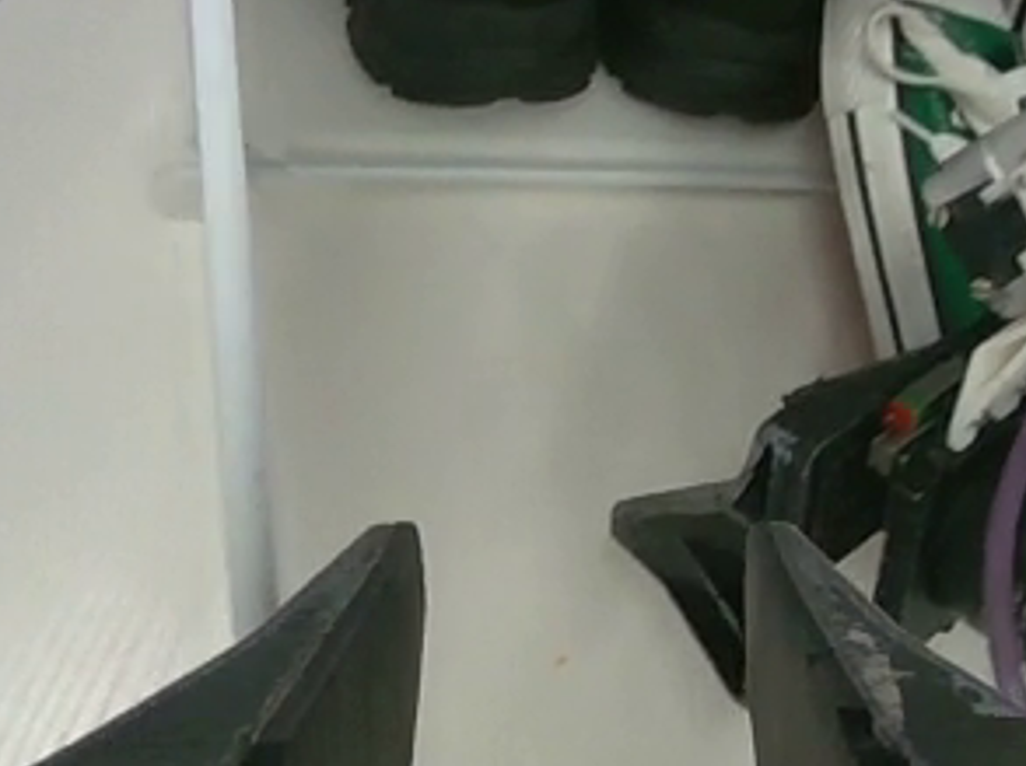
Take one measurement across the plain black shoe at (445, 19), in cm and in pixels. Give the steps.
Actual size: about 8.8 cm
Endpoints: (348, 19), (597, 19)
Size in pixels = 597 - 348 = 249 px
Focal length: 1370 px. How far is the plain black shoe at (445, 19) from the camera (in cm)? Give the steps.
Distance from the camera = focal length * actual size / size in pixels = 1370 * 8.8 / 249 = 48.4 cm
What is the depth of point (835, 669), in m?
0.101
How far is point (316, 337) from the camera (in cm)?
48.2
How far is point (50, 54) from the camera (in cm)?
49.0
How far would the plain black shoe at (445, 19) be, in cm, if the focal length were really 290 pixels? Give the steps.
Distance from the camera = focal length * actual size / size in pixels = 290 * 8.8 / 249 = 10.2 cm
